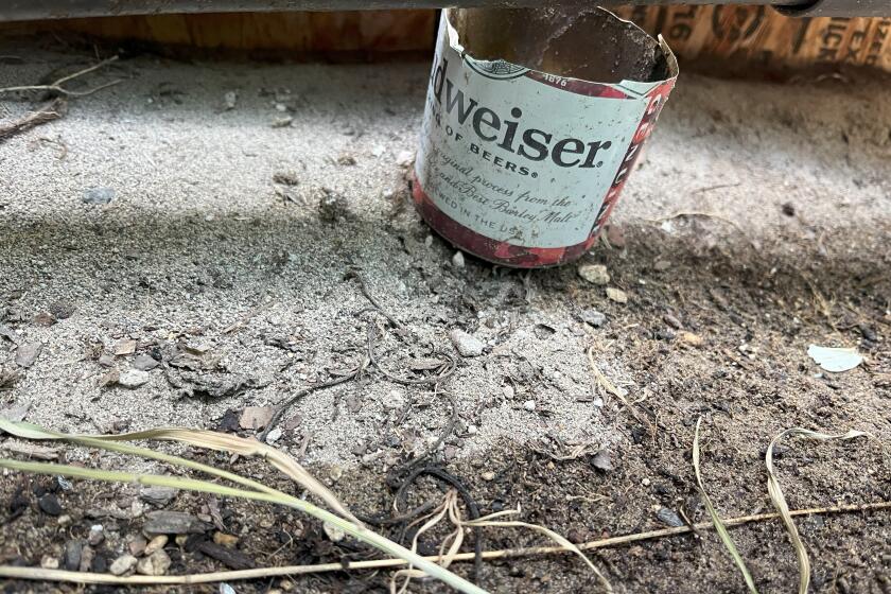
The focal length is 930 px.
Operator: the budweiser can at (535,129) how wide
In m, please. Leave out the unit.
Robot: 0.070
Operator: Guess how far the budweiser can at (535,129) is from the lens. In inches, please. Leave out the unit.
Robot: 10.8
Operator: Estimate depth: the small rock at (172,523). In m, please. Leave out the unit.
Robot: 0.234
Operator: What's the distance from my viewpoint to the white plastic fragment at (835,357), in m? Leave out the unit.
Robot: 0.312
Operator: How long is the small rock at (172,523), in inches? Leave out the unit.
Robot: 0.6
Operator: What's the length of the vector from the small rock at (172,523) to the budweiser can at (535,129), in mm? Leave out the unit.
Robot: 148
